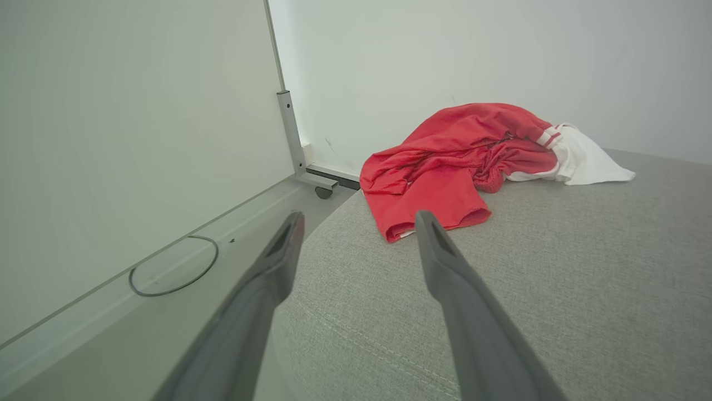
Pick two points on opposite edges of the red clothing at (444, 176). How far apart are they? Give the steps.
True size ~ 22.8 cm
Edges: (376, 222), (536, 116)
Size in pixels = sqrt((536 - 376)**2 + (222 - 116)**2) = 192 px
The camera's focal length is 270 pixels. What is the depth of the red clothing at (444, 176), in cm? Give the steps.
Depth = focal length * true size / size in pixels = 270 * 22.8 / 192 = 32.1 cm
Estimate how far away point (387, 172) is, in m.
0.38
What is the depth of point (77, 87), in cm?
48.4
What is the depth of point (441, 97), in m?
0.71
